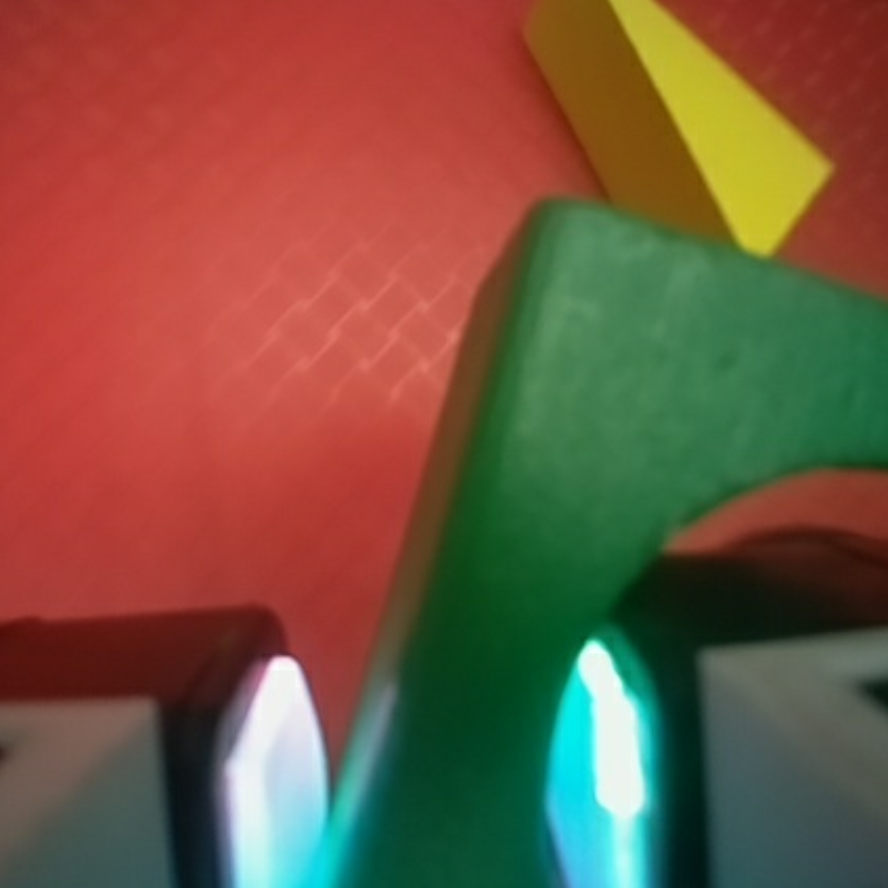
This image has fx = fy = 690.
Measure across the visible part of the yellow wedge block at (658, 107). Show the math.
Actual size ≈ 3.0 cm
Endpoints: (599, 174), (709, 51)
Size in the image = √((709 - 599)² + (174 - 51)²) = 165 px
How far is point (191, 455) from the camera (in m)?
0.135
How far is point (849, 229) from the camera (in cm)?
15.6
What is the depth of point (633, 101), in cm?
11.8
